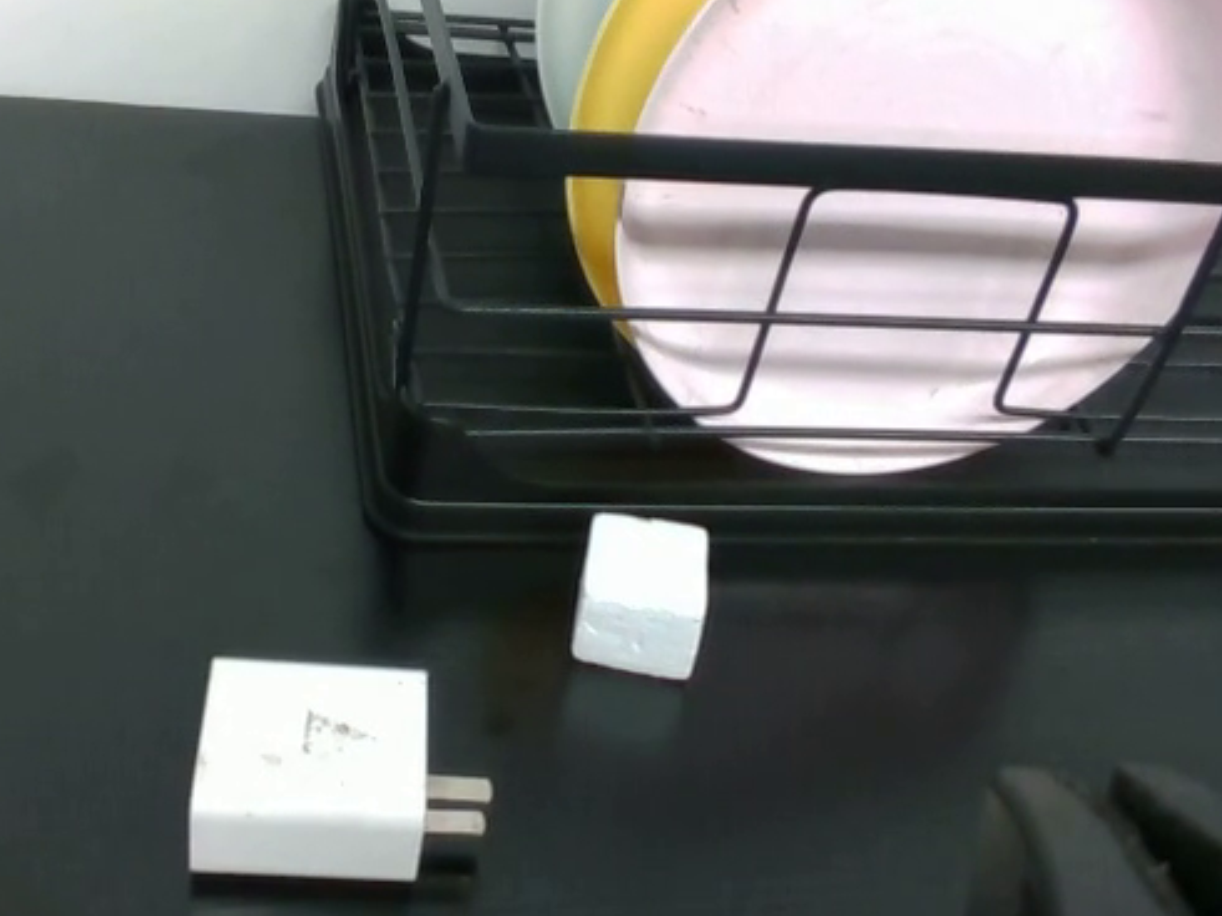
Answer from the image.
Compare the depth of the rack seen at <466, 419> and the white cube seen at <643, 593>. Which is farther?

The rack.

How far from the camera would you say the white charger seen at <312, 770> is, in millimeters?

344 mm.

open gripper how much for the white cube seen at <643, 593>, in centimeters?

3.4 cm.

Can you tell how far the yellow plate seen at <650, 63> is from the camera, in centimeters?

43.6 cm.

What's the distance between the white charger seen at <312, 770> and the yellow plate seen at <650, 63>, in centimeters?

22.6 cm.

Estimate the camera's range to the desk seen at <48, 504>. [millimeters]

448 mm.

